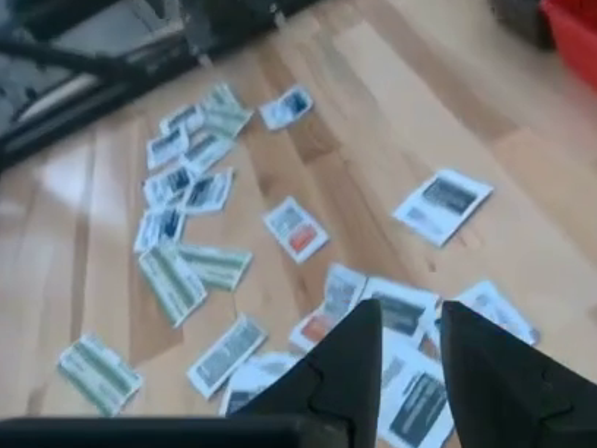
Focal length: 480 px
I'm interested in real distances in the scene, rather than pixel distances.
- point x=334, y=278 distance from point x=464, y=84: 21.2 centimetres
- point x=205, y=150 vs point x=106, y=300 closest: point x=106, y=300
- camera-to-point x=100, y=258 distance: 46.6 centimetres
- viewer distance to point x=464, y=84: 40.1 centimetres
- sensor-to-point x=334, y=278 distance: 32.7 centimetres
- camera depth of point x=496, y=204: 30.9 centimetres
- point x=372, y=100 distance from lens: 44.2 centimetres
